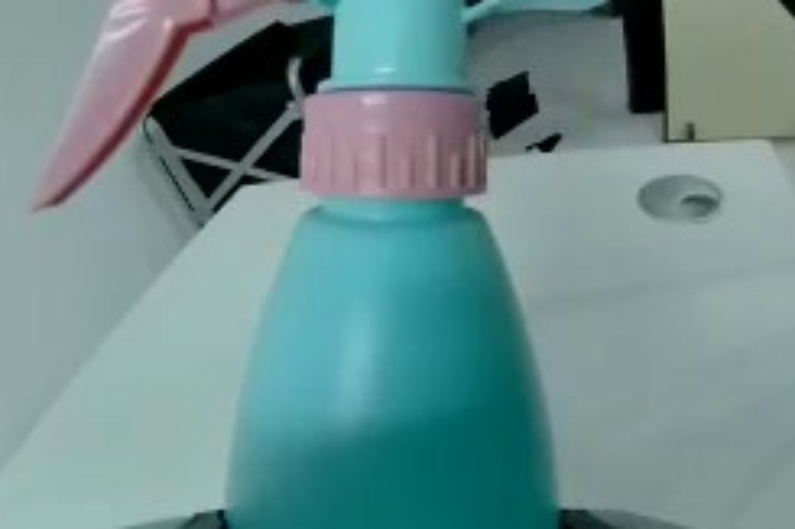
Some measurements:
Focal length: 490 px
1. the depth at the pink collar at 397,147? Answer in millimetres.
65
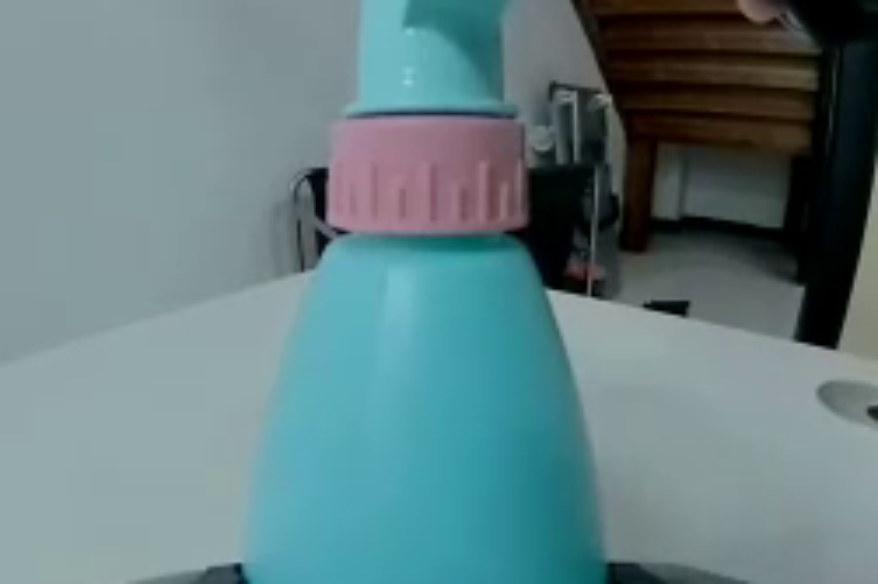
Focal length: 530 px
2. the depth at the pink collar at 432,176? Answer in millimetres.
64
